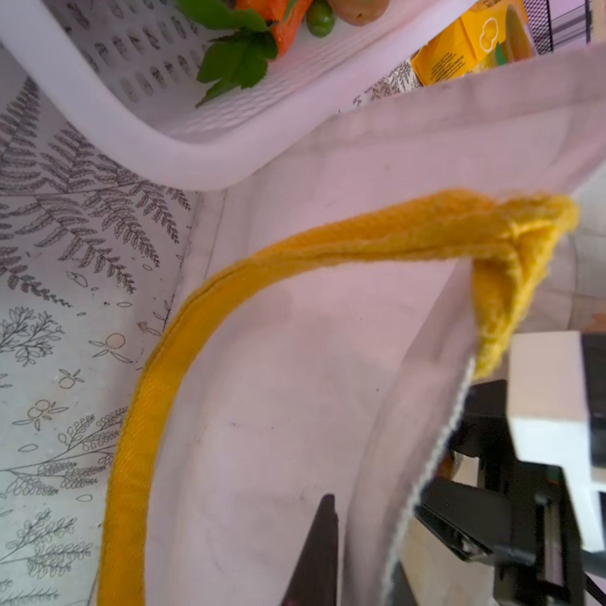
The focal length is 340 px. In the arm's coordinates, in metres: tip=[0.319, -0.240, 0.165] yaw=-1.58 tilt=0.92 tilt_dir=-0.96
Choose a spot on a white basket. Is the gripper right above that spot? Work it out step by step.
White basket: at (110, 55)
Going straight down, the gripper lands at: (153, 412)
Error right in the image: about -0.027 m
Error up in the image: about 0.180 m
Image right, in the arm's axes = (cos(yaw), sin(yaw)) = (cos(-1.58), sin(-1.58)) = (-0.009, -1.000)
Image up, in the arm's axes = (-sin(yaw), cos(yaw)) = (1.000, -0.009)
Move = error right * image right + error up * image up = -0.027 * (-0.009, -1.000) + 0.180 * (1.000, -0.009) = (0.180, 0.025) m
Goal = tip + move = (0.319, -0.240) + (0.180, 0.025) = (0.499, -0.215) m
Length of the move = sqrt(0.180^2 + 0.025^2) = 0.182 m
Lined up (within 0.02 m)? 0.182 >= 0.02, so no
